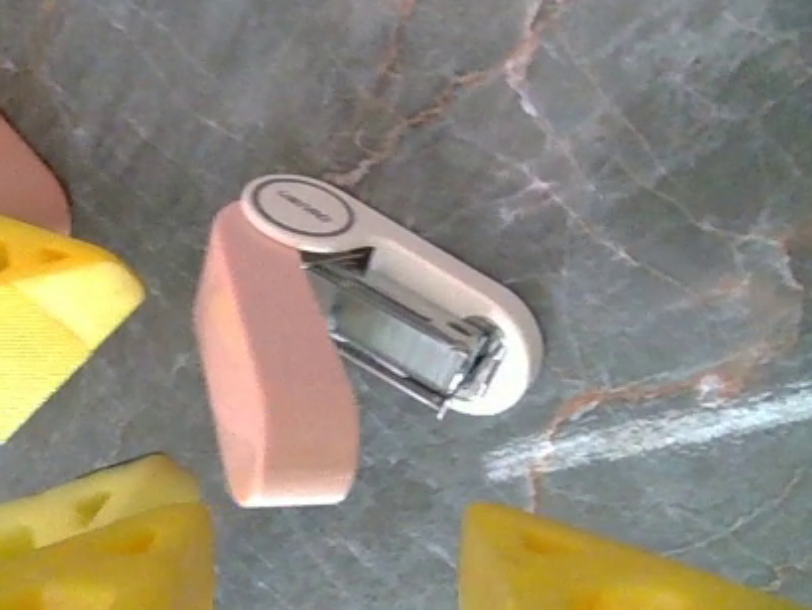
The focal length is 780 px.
Q1. Test item: indicate whether the metal channel near (417, 338) is located left or right of the gripper.
A1. right

Q2. What about the stapler near (368, 324), within 10 cm of the jaw tips? (Y/N)
A2. Y

Q3. Is the metal channel near (417, 338) still farther away than 10 cm along the line the tool tip is pointing? (Y/N)
A3. N

